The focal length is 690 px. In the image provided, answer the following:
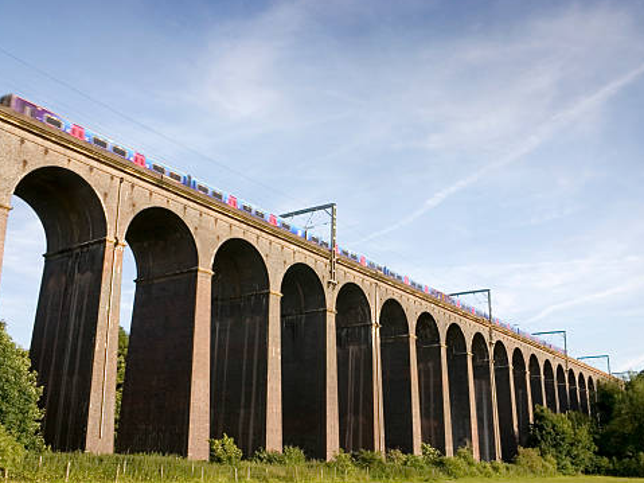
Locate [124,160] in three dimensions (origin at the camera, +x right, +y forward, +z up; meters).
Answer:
(-9.65, 33.34, 3.94)

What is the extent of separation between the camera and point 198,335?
34844mm

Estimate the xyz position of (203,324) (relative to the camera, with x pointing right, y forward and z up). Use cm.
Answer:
(-613, 3541, -432)

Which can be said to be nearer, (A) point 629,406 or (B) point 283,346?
(B) point 283,346

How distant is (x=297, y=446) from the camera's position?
1759 inches

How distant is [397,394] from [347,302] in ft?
29.5

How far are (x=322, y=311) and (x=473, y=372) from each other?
31867mm

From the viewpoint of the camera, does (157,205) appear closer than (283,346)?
Yes

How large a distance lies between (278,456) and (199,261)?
38.7ft

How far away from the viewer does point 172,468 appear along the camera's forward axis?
1138 inches

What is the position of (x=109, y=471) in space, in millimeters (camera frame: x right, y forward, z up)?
(-8077, 25872, -8743)

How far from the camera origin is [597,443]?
7951 centimetres

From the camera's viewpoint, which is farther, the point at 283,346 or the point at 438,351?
the point at 438,351

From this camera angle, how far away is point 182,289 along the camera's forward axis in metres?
36.4

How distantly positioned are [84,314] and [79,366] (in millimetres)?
2437

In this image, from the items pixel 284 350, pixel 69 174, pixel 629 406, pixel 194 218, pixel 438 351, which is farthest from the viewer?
pixel 629 406

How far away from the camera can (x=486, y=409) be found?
70557 millimetres

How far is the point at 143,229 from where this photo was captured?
37.6m

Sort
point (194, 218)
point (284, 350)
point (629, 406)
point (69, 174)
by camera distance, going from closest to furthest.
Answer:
point (69, 174), point (194, 218), point (284, 350), point (629, 406)

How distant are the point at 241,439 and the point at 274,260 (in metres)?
10.9

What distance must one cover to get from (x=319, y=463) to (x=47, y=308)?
18.0 m

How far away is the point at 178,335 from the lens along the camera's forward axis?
3563 centimetres

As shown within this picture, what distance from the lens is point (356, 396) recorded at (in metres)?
51.5
